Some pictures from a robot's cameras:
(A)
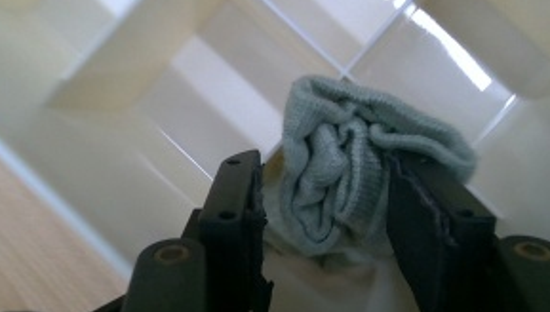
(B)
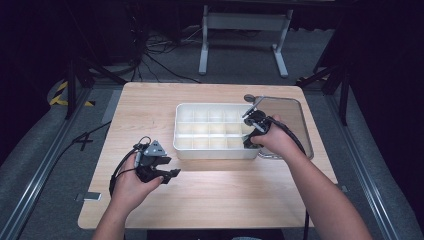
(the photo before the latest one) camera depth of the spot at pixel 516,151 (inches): 5
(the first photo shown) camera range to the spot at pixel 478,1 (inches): 6
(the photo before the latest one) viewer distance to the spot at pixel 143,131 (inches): 7
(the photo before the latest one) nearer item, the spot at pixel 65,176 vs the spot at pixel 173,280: spot at pixel 173,280
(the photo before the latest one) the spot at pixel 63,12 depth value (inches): 7
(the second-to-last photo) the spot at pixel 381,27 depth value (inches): 6
